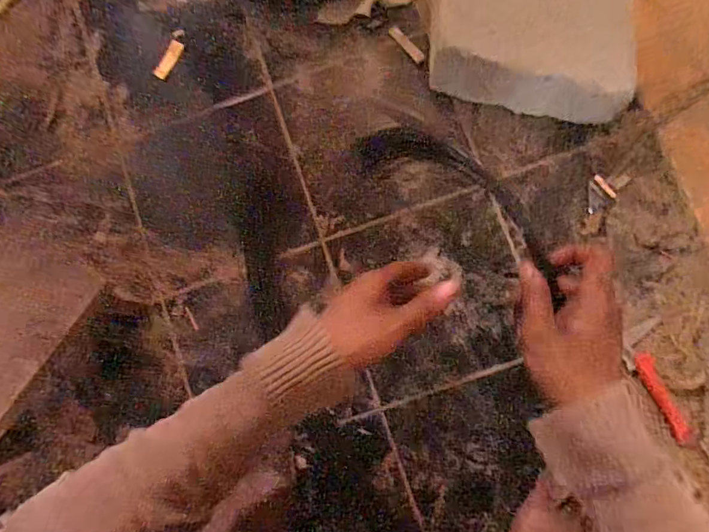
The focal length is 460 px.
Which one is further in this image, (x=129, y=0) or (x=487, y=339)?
(x=129, y=0)

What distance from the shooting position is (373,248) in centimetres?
52.1

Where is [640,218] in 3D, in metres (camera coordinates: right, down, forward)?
(0.315, -0.053, 0.502)

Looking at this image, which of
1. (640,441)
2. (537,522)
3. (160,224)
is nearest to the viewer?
(640,441)

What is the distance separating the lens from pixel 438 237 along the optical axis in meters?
0.52

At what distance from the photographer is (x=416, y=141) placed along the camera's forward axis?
53.0 centimetres

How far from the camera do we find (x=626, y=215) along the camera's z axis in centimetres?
50.3

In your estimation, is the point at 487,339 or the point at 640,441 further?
the point at 487,339

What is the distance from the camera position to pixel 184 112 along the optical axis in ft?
1.82

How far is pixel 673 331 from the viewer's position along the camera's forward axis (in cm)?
48.5

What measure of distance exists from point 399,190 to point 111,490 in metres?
0.39

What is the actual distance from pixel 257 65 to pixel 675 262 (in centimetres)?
52.6

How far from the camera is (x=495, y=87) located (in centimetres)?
49.2

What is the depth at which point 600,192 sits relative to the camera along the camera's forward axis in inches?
19.94

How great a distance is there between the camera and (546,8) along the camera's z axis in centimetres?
46.0

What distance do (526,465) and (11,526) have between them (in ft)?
1.46

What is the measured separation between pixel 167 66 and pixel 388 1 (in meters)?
0.27

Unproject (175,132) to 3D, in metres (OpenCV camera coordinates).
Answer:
(-0.218, -0.162, 0.553)

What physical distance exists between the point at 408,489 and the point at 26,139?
1.972 ft

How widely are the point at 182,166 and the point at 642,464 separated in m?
0.53

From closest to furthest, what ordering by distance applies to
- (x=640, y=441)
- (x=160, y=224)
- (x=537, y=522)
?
(x=640, y=441) → (x=537, y=522) → (x=160, y=224)

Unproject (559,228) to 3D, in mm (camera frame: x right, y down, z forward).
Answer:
(229, -42, 507)
